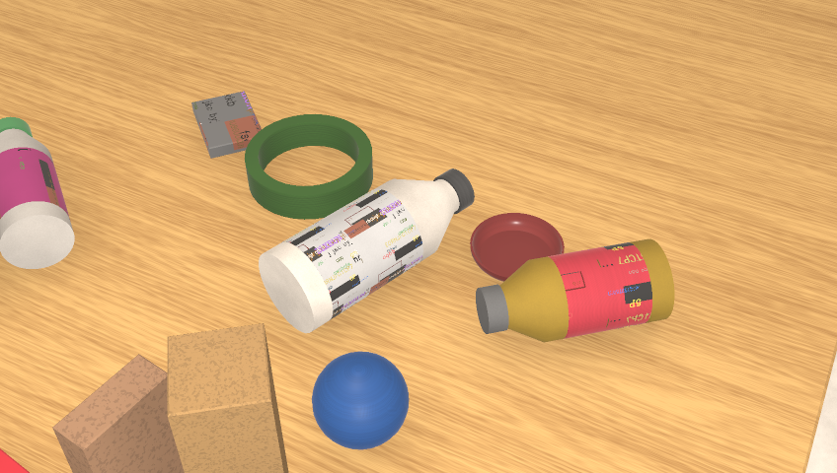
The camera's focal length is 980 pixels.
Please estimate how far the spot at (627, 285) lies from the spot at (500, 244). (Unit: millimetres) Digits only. 116
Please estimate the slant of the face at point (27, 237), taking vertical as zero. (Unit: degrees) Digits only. 0
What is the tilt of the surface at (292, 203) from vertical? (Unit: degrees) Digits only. 0
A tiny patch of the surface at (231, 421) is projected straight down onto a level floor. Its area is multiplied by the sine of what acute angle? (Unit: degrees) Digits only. 0
